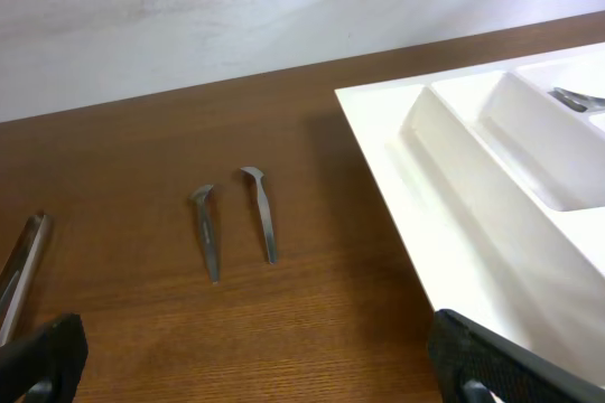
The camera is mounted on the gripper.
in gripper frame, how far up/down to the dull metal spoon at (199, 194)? 85 millimeters down.
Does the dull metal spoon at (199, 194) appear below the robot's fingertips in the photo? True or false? False.
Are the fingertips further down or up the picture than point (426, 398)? Up.
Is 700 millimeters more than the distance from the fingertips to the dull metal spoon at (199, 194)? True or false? True.
